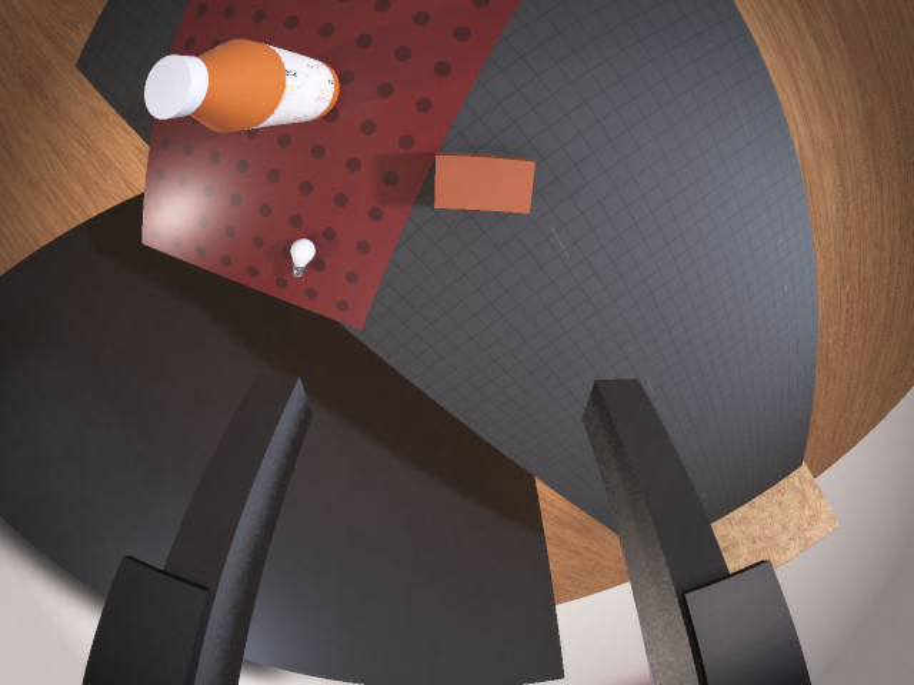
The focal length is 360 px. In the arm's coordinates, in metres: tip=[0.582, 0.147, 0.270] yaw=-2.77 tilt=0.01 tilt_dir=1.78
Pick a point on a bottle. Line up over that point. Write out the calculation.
Bottle: pixel (242, 87)
Where the gripper would land: (450, 204)
Gap right in the picture ≈ -0.104 m
Gap up in the picture ≈ 0.096 m
Picture right, in the arm's axes = (cos(yaw), sin(yaw)) = (cos(-2.77), sin(-2.77)) = (-0.932, -0.363)
Picture up, in the arm's axes = (-sin(yaw), cos(yaw)) = (0.363, -0.932)
Move = gap right · picture right + gap up · picture up = -0.104 · (-0.932, -0.363) + 0.096 · (0.363, -0.932) = (0.132, -0.052) m
New position = tip + move = (0.582, 0.147) + (0.132, -0.052) = (0.714, 0.095) m
Length of the move = √(0.132² + (-0.052)²) = 0.142 m
Lined up before moving (within 0.02 m)? 0.142 ≥ 0.02, so no
